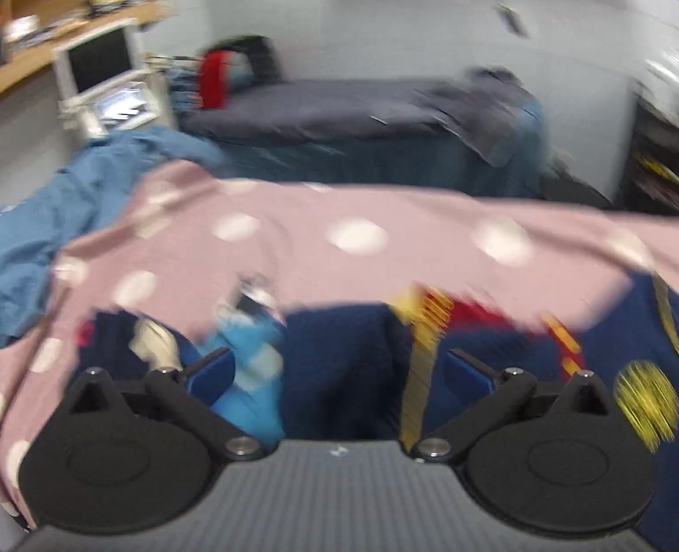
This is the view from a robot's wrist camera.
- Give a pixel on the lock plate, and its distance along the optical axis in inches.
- I'd need a view that shows the lock plate, and this one doesn't.
